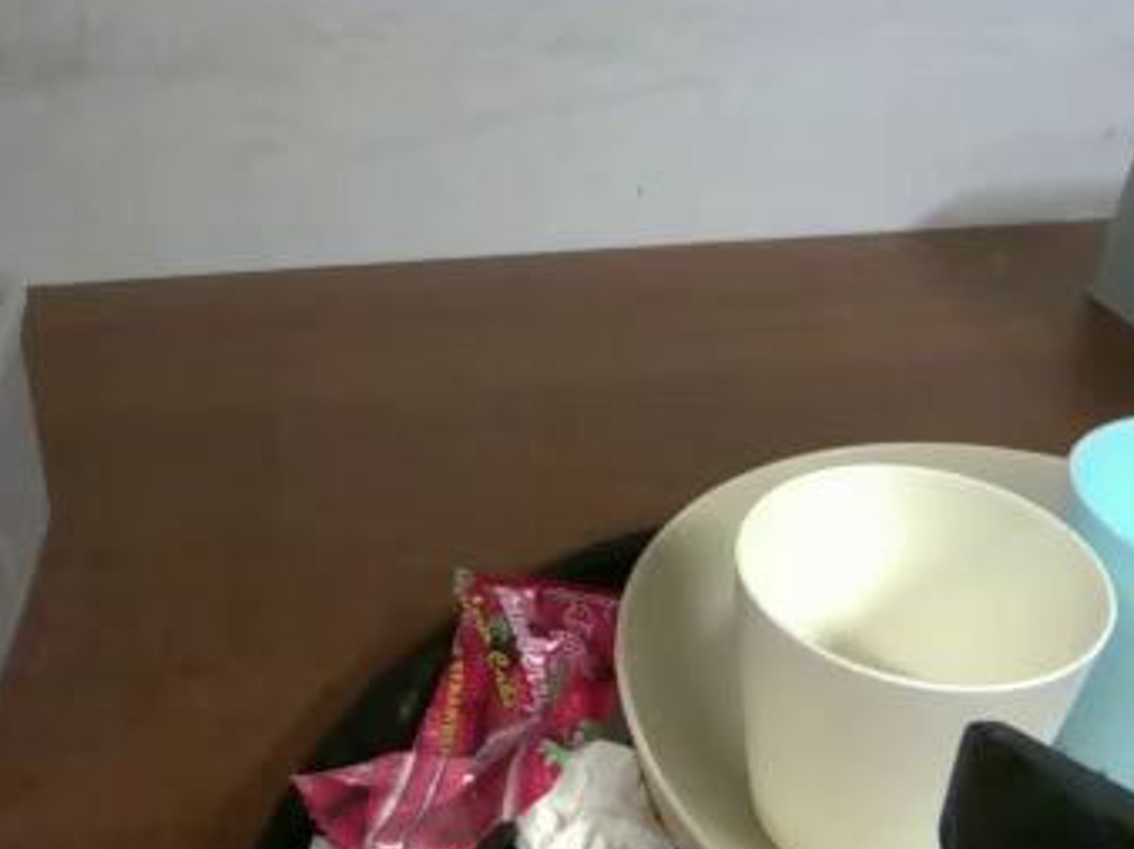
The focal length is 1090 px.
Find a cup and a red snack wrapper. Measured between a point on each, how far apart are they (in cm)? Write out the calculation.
Cup: pixel (927, 602), depth ≈ 26.6 cm
Red snack wrapper: pixel (404, 807), depth ≈ 27.2 cm
Gap in the image plane ≈ 13.9 cm
Depth gap = 27.2 - 26.6 = 0.6 cm
Straight-line distance = √(gap in the image plane² + depth gap²) = √(13.9² + 0.6²) = 13.9 cm
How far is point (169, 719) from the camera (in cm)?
33.4
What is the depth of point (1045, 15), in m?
0.584
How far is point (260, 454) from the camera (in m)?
0.465
